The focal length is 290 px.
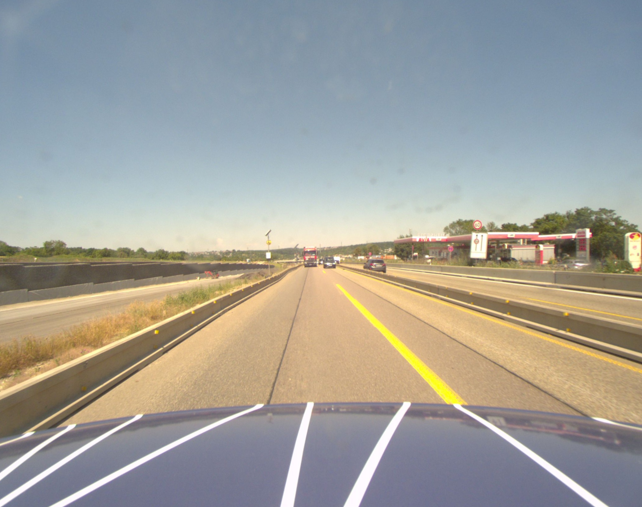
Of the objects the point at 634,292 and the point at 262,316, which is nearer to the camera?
the point at 262,316

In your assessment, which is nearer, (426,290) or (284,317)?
(284,317)

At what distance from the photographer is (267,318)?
804 cm

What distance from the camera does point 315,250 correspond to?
55.9m

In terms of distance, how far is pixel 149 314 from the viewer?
1109cm

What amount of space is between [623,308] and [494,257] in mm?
39464

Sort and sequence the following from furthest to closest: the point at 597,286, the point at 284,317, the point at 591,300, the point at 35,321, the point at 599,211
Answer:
the point at 599,211 → the point at 35,321 → the point at 597,286 → the point at 591,300 → the point at 284,317

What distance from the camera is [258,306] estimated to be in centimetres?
1021

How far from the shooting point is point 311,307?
940 cm

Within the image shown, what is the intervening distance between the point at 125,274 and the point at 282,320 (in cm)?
5543

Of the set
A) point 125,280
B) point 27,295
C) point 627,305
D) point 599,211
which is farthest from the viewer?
point 599,211

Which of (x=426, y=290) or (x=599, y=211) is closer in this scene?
(x=426, y=290)

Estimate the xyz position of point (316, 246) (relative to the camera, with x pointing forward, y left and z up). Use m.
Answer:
(58.82, 1.04, 1.34)

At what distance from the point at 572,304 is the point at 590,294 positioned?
143 inches

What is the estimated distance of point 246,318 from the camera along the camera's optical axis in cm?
819

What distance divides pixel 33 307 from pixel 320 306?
1387 inches

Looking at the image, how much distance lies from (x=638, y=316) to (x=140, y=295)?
41.7 meters

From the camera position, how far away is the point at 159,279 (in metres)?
61.0

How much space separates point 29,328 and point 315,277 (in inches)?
749

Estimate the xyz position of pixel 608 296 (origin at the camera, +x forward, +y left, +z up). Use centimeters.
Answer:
(1149, -1113, -168)

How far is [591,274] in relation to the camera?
491 inches

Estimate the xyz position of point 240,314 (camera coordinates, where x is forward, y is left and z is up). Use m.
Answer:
(8.66, 2.52, -1.89)

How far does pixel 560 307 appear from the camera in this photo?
9296 millimetres
